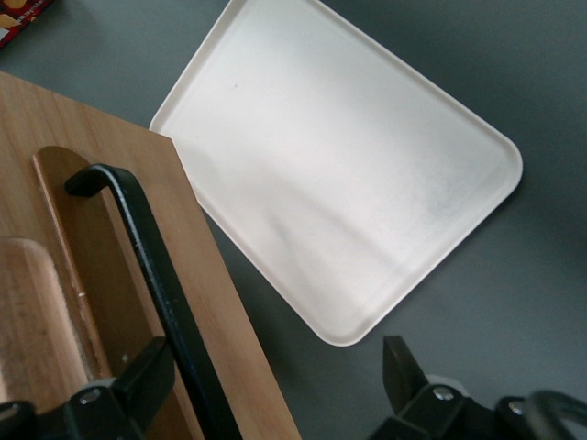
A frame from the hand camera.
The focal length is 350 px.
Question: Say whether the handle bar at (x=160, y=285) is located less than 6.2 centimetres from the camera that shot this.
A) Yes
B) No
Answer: B)

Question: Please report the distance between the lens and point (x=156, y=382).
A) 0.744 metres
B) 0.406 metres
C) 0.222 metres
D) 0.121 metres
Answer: D)

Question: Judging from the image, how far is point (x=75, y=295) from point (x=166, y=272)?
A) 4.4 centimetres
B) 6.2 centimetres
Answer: A)

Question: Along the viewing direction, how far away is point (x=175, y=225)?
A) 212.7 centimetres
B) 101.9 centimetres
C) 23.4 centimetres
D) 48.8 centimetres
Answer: C)

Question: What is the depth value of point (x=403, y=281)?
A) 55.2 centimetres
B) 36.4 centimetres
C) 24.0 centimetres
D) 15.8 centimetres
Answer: B)

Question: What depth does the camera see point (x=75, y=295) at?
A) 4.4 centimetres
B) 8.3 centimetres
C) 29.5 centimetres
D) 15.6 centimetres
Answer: D)

